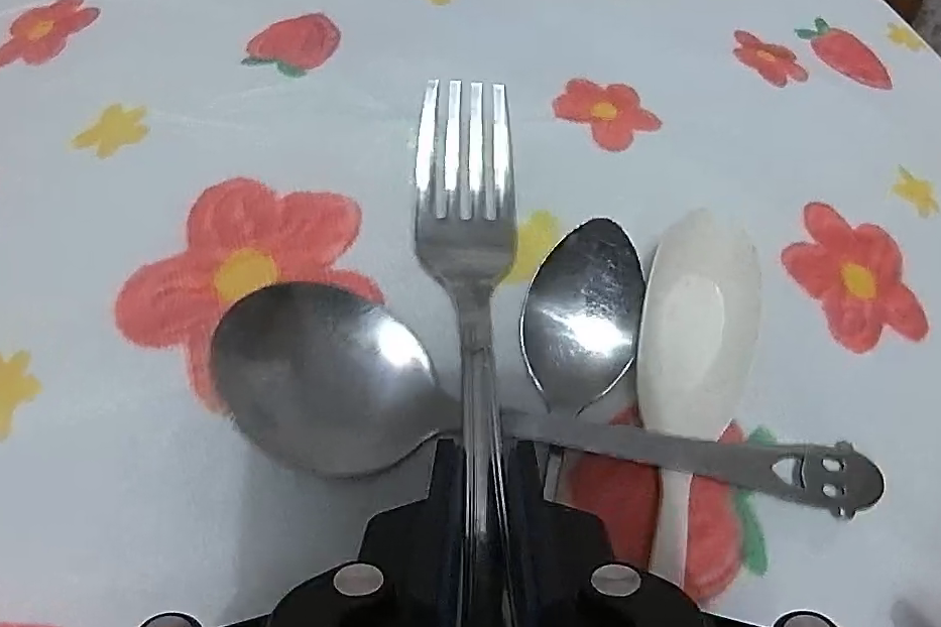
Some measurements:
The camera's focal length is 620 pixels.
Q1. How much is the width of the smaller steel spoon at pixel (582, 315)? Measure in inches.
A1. 1.1 in

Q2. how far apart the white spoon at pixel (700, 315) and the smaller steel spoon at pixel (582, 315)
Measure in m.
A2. 0.030 m

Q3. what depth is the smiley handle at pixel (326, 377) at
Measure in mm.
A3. 128 mm

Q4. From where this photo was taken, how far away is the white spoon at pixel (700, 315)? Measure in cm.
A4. 14.6 cm

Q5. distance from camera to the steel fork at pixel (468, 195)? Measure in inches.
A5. 6.7 in

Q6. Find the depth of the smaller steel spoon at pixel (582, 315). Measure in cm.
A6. 14.4 cm

